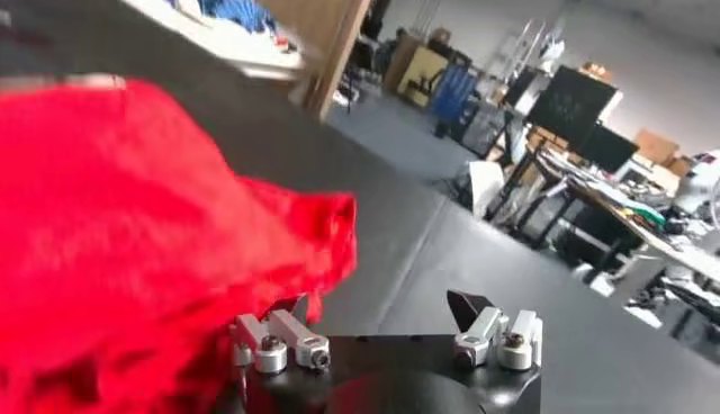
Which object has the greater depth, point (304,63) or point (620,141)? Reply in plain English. I'd go with point (620,141).
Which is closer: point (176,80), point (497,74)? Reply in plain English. Should be point (176,80).
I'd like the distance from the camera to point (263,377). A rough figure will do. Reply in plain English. I'd estimate 143 mm.
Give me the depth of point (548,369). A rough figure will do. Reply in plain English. Maybe 309 mm.
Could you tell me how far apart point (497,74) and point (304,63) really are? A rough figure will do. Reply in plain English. That's roughly 6571 mm.
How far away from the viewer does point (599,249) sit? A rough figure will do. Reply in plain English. Roughly 3361 mm.
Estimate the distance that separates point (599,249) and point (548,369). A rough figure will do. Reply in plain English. Estimated: 3658 mm.
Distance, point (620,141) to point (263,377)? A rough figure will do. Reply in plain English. Close to 4009 mm.
